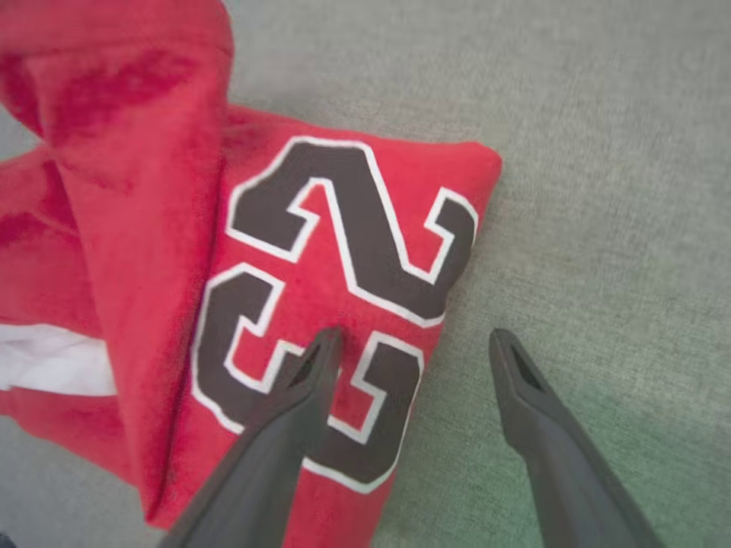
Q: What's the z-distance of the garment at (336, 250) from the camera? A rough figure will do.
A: 0.11 m.
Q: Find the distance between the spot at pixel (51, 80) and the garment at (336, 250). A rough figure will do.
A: 0.10 m.
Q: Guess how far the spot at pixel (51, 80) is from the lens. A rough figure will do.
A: 0.12 m.
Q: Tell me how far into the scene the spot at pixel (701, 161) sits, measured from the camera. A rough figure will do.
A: 0.12 m.
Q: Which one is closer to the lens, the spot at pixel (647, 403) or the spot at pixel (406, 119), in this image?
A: The spot at pixel (647, 403).
